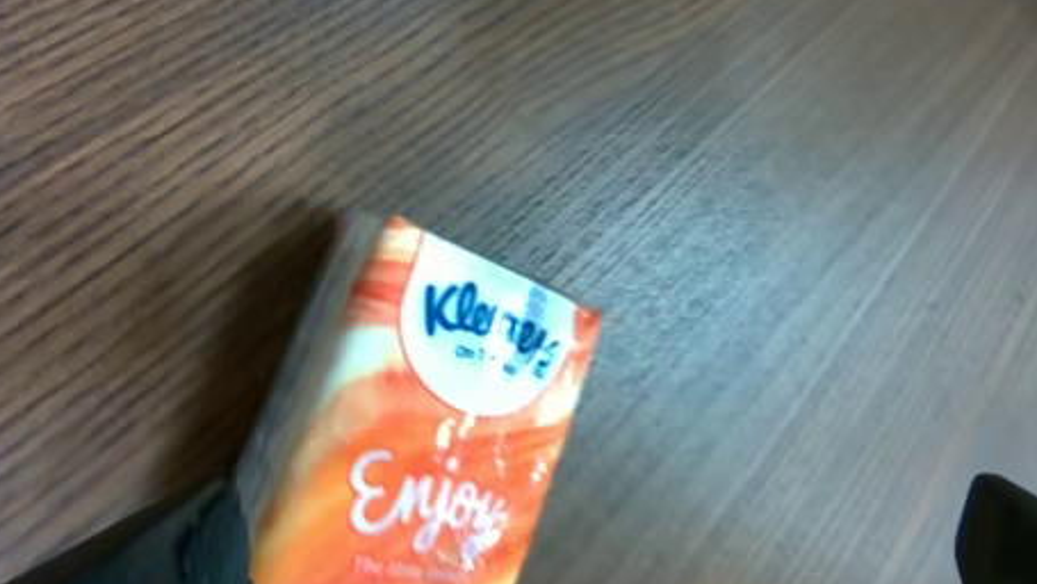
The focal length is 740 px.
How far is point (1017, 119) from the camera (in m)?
0.331
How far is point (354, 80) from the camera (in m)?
0.132
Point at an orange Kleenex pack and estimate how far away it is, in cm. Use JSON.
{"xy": [402, 455], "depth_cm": 11.6}
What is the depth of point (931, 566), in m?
0.321
